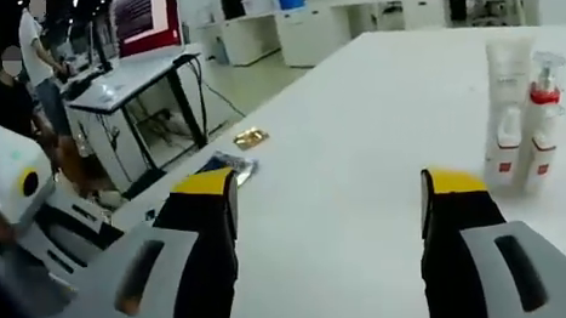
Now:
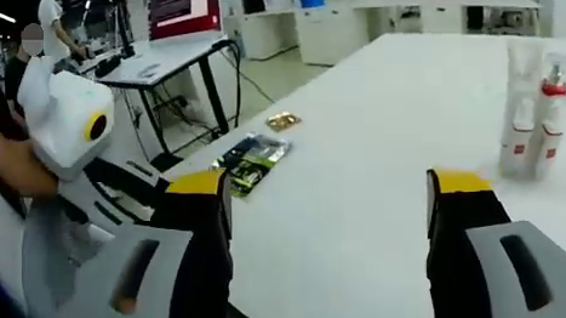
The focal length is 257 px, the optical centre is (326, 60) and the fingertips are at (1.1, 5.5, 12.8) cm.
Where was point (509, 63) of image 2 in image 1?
[489, 67]
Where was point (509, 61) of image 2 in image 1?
[489, 64]
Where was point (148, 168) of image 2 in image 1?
[96, 209]
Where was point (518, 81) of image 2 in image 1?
[500, 89]
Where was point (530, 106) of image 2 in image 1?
[516, 117]
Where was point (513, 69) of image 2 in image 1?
[494, 74]
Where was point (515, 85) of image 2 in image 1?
[498, 93]
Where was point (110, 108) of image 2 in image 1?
[39, 162]
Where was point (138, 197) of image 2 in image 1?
[92, 239]
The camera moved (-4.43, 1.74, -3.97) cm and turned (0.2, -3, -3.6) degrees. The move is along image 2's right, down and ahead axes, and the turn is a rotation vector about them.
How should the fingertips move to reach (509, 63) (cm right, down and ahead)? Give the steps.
In image 1: (489, 67)
Lens distortion: too large to triangulate
Depth ≈ 26.1 cm
Right of the camera ≈ 22.8 cm
Down from the camera ≈ 0.4 cm
From the fingertips = (right, down, depth) − fingertips = (22.8, 0.4, 26.1) − (1.1, 5.5, 12.8) = (21.7, -5.1, 13.3) cm
Between the fingers? no
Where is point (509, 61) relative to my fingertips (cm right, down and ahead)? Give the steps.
In image 1: (489, 64)
Lens distortion: too large to triangulate
Depth ≈ 26.0 cm
Right of the camera ≈ 22.7 cm
Down from the camera ≈ 0.1 cm
From the fingertips = (right, down, depth) − fingertips = (22.7, 0.1, 26.0) − (1.1, 5.5, 12.8) = (21.6, -5.4, 13.2) cm
Between the fingers? no
